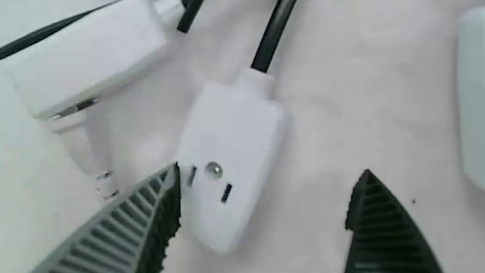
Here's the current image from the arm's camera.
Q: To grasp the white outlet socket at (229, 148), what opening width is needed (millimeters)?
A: 29 mm, roughly.
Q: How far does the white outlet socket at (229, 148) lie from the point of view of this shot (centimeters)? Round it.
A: The camera is 12 cm from the white outlet socket at (229, 148).
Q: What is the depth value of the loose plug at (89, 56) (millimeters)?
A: Looks like 118 mm.
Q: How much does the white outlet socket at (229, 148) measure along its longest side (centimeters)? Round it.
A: Around 5 cm long.
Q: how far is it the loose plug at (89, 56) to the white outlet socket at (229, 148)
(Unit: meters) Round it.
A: I'd say 0.05 m.
